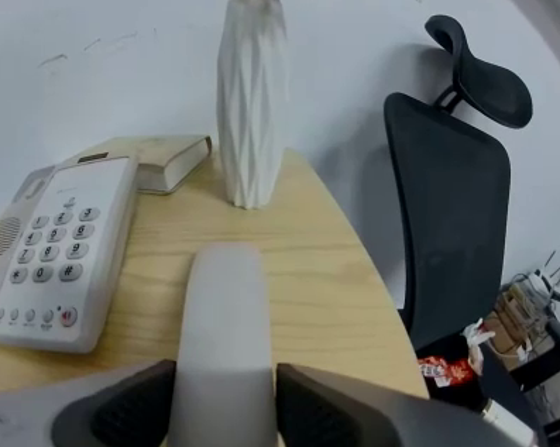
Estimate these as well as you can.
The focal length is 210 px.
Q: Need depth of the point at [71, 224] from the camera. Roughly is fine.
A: approximately 5 in
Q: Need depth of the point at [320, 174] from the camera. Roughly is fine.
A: approximately 21 in
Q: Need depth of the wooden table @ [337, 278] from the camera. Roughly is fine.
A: approximately 7 in
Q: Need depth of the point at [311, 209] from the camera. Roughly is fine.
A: approximately 11 in
